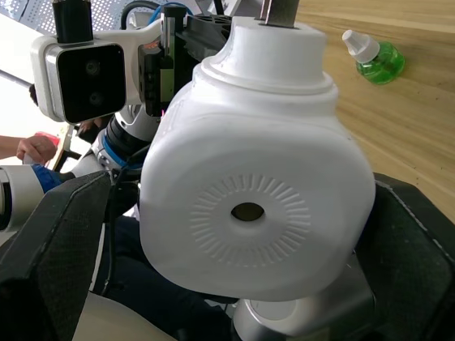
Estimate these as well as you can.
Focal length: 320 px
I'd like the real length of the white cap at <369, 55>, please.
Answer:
Approximately 4.6 centimetres.
